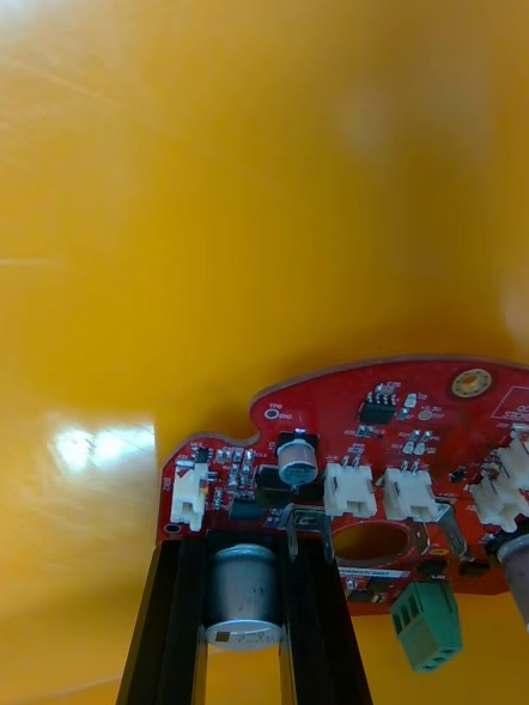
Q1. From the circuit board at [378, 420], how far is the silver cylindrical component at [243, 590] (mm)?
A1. 42

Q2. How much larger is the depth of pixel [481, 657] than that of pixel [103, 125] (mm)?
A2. 60

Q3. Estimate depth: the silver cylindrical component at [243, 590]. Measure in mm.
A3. 90

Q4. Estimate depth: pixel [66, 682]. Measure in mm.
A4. 129

